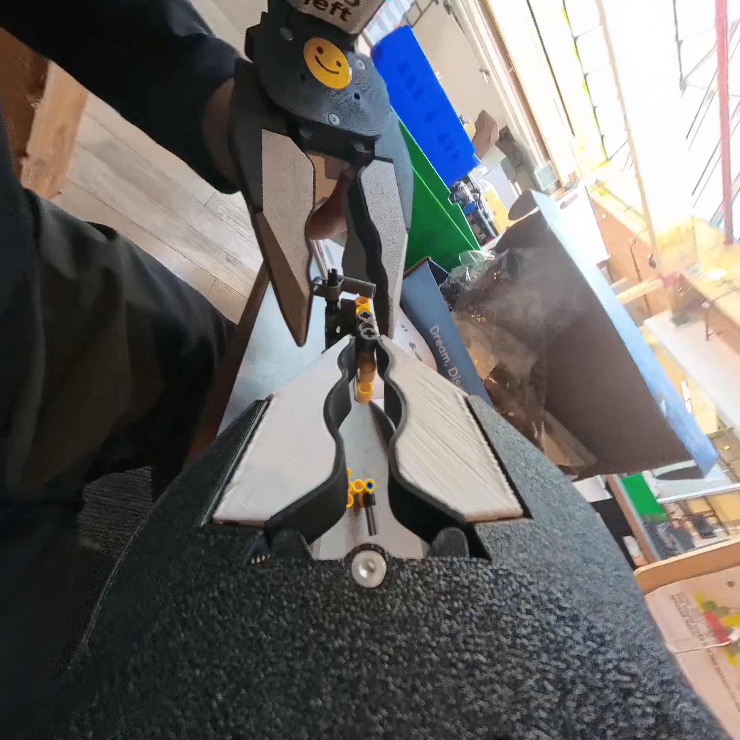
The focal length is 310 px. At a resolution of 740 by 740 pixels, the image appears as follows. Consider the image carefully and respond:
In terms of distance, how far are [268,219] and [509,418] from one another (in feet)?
1.091

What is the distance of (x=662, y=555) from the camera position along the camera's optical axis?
4.522 ft

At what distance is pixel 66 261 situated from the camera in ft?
0.710

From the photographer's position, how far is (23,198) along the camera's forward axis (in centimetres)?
15.2

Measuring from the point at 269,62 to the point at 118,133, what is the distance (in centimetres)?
138.9

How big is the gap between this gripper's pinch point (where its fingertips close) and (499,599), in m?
0.118

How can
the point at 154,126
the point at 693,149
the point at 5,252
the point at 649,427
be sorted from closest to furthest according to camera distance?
1. the point at 5,252
2. the point at 154,126
3. the point at 649,427
4. the point at 693,149

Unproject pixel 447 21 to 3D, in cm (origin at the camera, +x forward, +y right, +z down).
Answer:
(457.9, 114.5, -514.7)

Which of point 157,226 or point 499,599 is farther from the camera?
point 157,226

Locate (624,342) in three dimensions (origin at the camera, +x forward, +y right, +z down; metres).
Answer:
(0.282, 0.232, -0.025)

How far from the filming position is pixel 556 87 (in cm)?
491.9

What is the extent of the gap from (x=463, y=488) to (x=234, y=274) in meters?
1.294

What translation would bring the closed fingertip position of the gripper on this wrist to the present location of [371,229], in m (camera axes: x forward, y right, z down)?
(0.019, 0.001, -0.064)

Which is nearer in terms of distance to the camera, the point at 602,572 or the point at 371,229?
the point at 602,572

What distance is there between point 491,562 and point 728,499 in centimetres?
637.3

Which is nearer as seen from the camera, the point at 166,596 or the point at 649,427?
the point at 166,596

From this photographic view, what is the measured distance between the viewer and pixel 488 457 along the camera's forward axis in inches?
3.02

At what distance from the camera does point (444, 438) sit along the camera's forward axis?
0.082m

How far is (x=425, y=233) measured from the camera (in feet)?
1.402

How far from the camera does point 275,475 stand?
7.2 cm

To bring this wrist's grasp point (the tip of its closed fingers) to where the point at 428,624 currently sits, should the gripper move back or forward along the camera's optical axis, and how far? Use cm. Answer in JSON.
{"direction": "back", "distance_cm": 10.7}

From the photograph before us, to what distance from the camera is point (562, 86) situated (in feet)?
15.915

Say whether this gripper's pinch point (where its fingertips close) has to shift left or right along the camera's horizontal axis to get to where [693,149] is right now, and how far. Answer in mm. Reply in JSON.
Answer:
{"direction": "right", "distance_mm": 4732}

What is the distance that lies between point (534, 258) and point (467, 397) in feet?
1.130

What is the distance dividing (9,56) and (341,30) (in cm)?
72.1

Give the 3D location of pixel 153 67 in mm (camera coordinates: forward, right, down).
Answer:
(191, -134, -186)

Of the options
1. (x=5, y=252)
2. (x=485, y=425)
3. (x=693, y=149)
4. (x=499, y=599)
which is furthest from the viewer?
(x=693, y=149)
